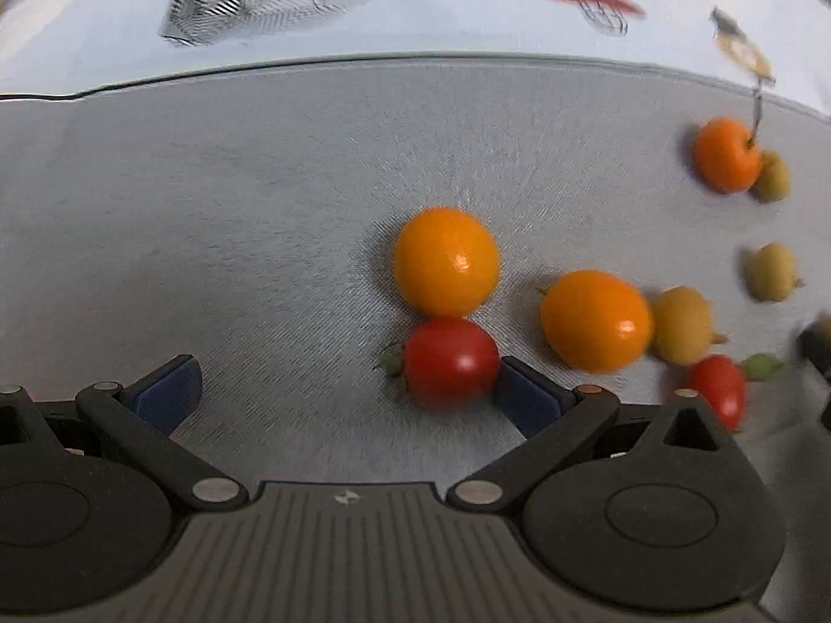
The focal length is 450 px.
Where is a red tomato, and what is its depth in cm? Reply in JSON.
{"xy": [450, 358], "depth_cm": 13.2}
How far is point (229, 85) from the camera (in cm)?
21.2
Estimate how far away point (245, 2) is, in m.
0.24
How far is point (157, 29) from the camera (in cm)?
23.4
